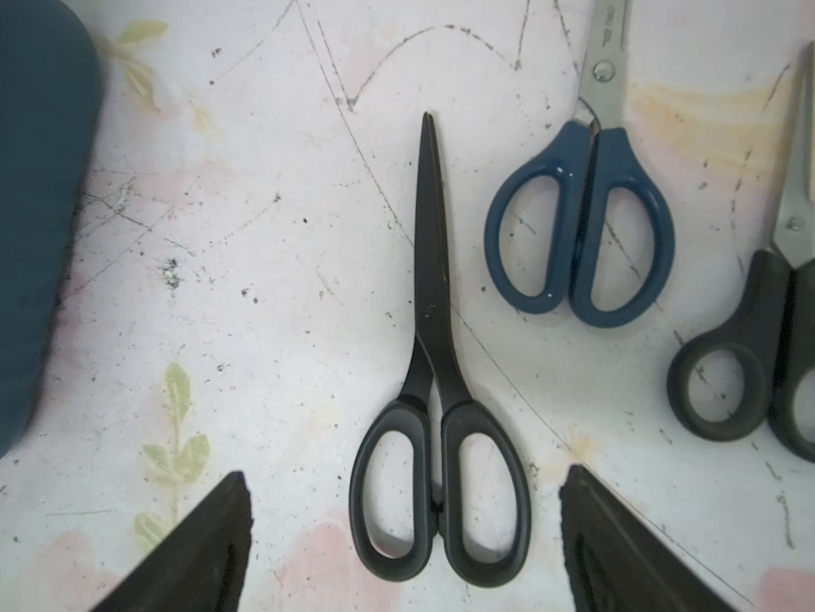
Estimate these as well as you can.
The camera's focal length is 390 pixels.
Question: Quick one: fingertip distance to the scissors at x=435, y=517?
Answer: 7.7 centimetres.

